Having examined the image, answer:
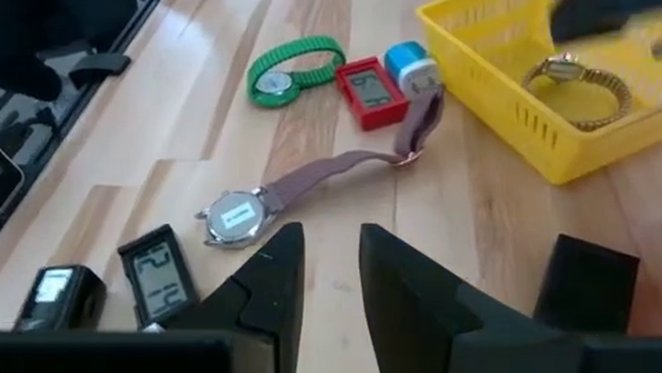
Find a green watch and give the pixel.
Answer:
(292, 64)

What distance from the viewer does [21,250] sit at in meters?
0.287

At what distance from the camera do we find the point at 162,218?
0.291 metres

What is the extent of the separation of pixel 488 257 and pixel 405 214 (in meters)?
0.051

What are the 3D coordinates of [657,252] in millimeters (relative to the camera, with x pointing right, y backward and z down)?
(163, -242, 33)

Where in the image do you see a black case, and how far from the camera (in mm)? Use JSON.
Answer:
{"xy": [588, 281], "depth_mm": 220}

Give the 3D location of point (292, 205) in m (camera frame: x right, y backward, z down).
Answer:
(-0.025, -0.283, 0.012)

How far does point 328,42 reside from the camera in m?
0.341

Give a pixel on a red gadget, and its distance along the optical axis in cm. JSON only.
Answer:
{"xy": [368, 90], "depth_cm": 33.3}

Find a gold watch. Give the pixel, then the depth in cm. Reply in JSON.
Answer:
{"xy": [572, 89], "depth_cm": 32.1}

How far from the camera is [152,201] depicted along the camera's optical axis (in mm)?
303

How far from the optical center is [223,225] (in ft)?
0.893

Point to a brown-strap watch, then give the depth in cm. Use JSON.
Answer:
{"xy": [303, 184], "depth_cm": 28.0}

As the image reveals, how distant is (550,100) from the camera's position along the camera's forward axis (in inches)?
12.49

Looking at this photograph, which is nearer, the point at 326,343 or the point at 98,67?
the point at 326,343

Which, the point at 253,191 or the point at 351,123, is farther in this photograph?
the point at 351,123

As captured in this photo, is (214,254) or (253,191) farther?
(253,191)

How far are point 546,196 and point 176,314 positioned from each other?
21.8 centimetres

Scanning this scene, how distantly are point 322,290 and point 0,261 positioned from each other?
0.721 ft

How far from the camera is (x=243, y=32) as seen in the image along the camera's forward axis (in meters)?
0.429

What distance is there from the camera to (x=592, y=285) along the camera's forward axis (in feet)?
0.717

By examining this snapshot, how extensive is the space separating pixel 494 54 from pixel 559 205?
0.467 feet
